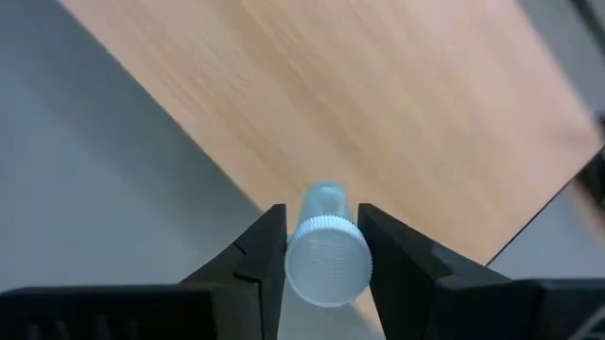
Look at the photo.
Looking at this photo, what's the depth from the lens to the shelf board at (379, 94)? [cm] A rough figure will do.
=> 17
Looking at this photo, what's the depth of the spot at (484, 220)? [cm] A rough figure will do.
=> 19
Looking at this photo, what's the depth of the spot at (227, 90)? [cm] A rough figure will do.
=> 16
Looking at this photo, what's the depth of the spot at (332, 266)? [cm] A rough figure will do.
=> 9
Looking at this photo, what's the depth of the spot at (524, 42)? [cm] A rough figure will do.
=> 19
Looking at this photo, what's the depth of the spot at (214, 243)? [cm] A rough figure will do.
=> 21
